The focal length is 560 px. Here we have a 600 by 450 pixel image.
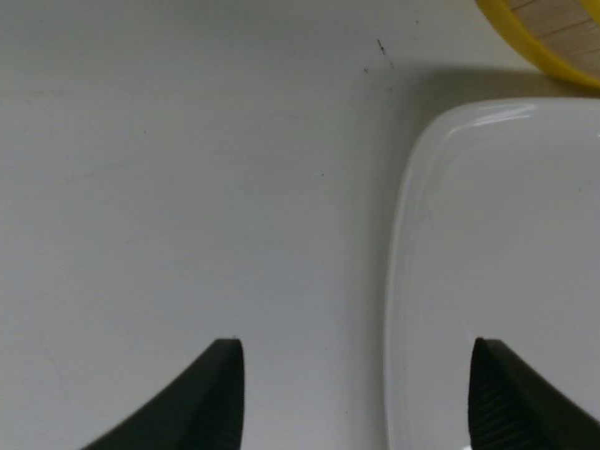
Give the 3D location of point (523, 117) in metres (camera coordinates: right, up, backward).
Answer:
(0.107, 0.052, -0.266)

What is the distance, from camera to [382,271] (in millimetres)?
261

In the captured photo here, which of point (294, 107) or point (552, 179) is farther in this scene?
point (552, 179)

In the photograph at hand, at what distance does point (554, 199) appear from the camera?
0.943ft

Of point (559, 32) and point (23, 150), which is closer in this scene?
point (23, 150)

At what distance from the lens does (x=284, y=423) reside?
0.250m

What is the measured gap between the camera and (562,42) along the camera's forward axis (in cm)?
26.1

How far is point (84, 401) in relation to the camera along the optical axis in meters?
0.222

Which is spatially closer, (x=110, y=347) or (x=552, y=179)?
(x=110, y=347)

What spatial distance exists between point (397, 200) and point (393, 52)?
68 millimetres

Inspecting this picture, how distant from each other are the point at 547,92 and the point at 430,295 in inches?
4.93

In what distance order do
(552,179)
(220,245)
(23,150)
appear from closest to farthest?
(23,150) → (220,245) → (552,179)

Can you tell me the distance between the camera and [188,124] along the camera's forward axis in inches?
9.05

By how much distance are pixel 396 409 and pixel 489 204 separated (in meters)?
0.109

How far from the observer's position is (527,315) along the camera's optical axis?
0.287 metres

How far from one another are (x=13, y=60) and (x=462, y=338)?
0.225m

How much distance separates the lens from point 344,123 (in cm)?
25.2

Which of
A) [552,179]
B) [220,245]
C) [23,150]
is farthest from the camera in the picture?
[552,179]

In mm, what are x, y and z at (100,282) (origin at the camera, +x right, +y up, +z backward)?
(-76, -22, -222)

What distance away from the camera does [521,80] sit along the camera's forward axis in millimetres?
284

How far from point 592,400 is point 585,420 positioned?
26.5cm

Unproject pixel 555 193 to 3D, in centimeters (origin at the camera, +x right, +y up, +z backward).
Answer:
(13.3, 1.7, -28.8)

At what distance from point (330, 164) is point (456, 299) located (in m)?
0.092
